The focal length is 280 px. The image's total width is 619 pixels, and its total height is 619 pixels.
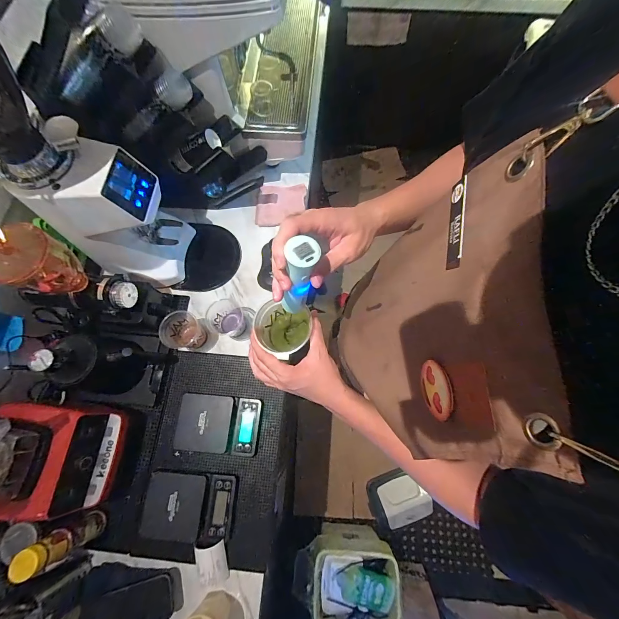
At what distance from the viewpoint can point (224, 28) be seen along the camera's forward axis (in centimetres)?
52.4

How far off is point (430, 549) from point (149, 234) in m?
1.609

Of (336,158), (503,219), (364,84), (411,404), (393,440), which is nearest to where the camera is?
(503,219)

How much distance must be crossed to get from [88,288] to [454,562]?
164.7 centimetres

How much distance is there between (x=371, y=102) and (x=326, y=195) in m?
0.526

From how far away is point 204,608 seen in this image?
1.772 ft

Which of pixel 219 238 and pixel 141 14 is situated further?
pixel 219 238

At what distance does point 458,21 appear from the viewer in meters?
1.148

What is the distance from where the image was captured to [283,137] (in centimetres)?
74.0

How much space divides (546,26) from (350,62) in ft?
2.473

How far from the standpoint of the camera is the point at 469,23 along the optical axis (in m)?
1.143

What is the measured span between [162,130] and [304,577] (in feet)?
4.519

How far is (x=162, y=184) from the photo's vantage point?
76.0 cm

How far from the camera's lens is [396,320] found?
13.41 inches

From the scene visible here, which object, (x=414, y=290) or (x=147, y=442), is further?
(x=147, y=442)

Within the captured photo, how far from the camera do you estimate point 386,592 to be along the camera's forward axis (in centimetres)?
90.2

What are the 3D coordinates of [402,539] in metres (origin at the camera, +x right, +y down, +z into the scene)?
(0.401, 0.997, 1.213)

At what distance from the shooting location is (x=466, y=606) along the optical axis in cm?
113.9

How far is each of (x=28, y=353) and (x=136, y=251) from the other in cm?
31.0

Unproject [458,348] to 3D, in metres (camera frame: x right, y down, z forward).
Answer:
(0.133, 0.035, 0.250)

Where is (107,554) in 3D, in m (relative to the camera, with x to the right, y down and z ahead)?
(-0.431, 0.523, 0.598)

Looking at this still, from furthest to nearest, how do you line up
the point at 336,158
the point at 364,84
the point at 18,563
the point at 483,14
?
the point at 336,158 > the point at 364,84 > the point at 483,14 > the point at 18,563

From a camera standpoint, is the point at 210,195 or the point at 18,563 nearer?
the point at 18,563
